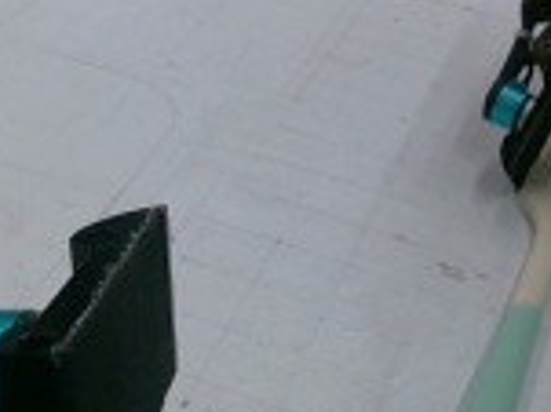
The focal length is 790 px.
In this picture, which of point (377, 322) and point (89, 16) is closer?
point (377, 322)

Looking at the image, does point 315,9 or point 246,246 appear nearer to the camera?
point 246,246

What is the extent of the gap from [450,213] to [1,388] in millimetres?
220

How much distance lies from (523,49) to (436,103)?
53 mm

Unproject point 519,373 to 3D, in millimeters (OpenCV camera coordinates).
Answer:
(70, 48, 220)

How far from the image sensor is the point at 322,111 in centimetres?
31.6

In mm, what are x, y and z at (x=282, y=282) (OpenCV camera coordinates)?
(3, 24, 243)

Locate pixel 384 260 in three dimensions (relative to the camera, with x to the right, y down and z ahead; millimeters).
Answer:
(36, 18, 254)

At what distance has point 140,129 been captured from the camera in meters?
0.297

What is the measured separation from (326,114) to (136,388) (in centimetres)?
23.3

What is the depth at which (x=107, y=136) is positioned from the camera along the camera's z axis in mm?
293

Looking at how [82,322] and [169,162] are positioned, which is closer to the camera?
[82,322]

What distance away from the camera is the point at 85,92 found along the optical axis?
31.2 cm

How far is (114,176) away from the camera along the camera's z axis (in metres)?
0.276

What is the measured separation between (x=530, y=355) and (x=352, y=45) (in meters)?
0.178

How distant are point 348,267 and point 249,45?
13.8 centimetres

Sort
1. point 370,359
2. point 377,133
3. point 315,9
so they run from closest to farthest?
point 370,359, point 377,133, point 315,9

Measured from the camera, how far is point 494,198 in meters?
0.282

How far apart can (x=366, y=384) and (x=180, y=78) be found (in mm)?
162

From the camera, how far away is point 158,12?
1.198ft

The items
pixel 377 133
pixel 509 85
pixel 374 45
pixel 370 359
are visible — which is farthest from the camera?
pixel 374 45

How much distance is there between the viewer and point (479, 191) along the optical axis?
0.934ft

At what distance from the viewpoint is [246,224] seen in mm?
262
